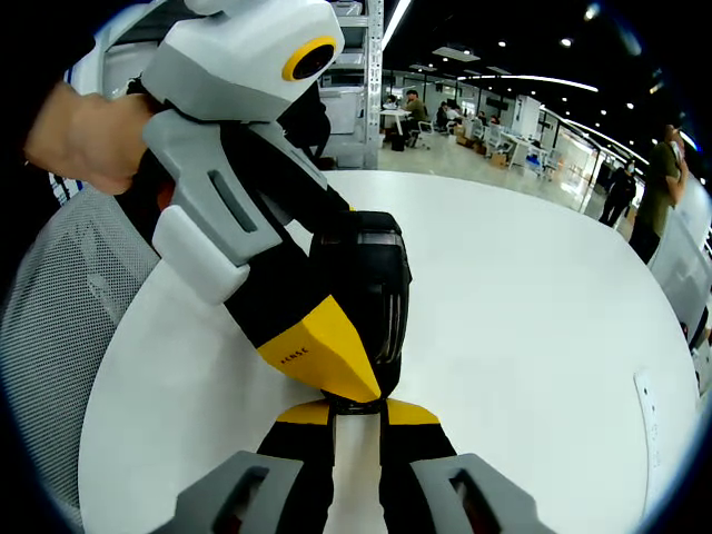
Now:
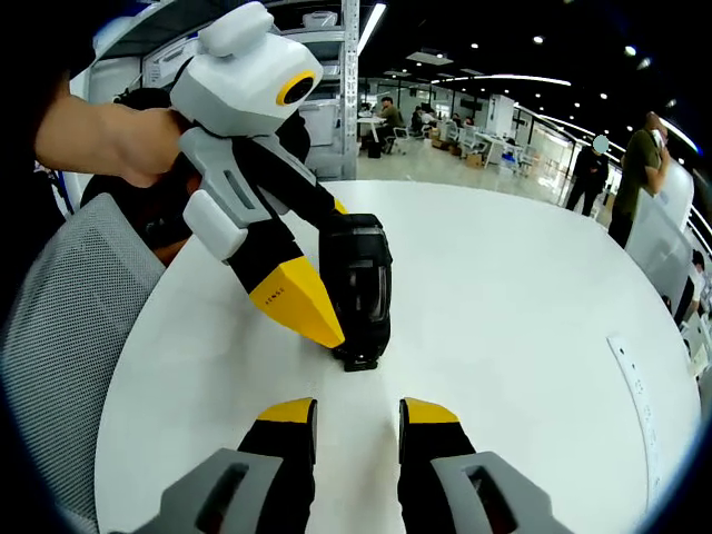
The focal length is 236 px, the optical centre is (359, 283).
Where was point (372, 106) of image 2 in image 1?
[397, 98]
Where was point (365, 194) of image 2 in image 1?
[385, 186]
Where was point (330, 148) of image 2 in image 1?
[352, 137]
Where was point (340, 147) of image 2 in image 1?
[363, 136]
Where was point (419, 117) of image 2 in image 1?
[445, 113]
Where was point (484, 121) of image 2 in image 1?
[510, 121]
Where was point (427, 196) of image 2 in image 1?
[454, 194]
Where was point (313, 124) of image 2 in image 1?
[334, 111]
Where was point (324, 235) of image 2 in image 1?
[317, 241]
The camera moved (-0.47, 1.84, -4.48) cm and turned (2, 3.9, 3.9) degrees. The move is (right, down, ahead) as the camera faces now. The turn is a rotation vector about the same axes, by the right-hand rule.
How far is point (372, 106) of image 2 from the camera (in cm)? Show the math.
Match in image 1: (397, 98)
Lens distortion: too large to triangulate
Depth by eye ≈ 410.0 cm
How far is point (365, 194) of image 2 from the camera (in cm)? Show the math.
Match in image 1: (385, 186)
Lens distortion: too large to triangulate
Depth by eye ≈ 42.6 cm
